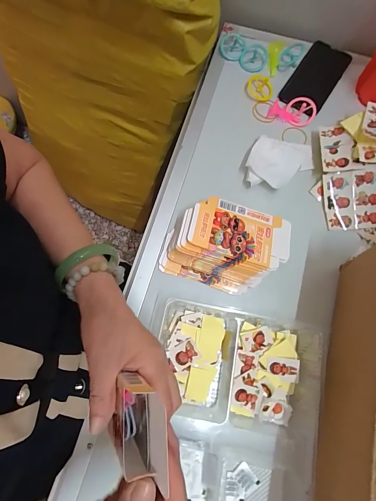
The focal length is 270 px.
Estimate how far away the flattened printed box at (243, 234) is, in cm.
37.5
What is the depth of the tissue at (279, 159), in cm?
43.6
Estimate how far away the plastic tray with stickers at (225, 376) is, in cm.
34.7
